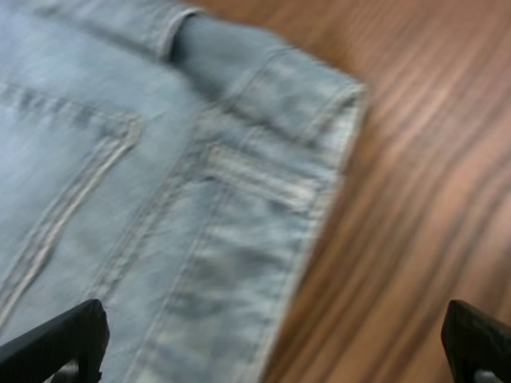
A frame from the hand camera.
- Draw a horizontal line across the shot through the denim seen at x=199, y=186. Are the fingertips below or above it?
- below
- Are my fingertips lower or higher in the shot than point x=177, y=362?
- higher
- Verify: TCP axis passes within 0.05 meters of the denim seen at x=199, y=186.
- yes
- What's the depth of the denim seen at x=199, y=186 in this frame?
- 0.176 meters
